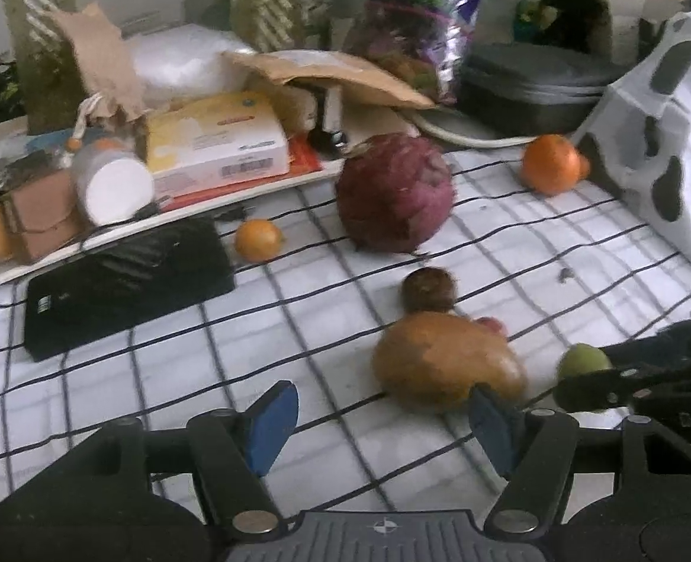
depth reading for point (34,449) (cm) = 18.2
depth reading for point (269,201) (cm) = 32.7
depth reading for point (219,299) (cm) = 25.9
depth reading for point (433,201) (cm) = 25.4
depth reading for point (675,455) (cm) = 6.5
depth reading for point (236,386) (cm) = 21.9
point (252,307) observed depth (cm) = 25.6
